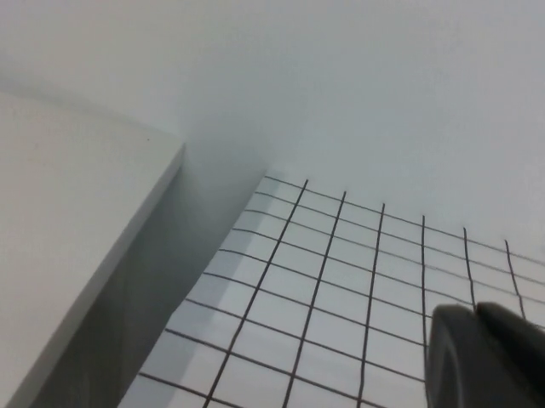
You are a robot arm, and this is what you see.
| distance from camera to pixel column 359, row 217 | 0.64 m |
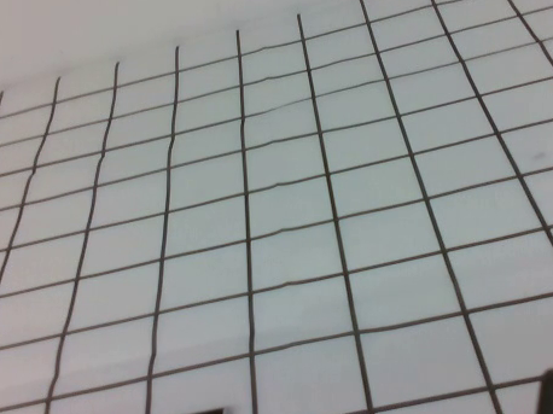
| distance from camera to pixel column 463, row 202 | 0.41 m |
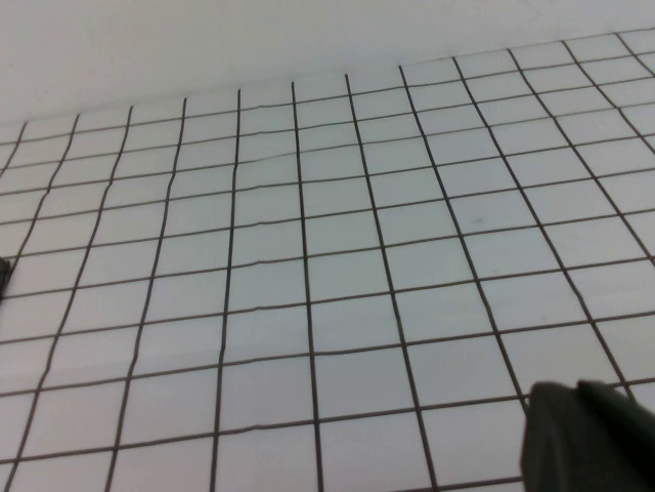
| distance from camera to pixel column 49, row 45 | 0.53 m |
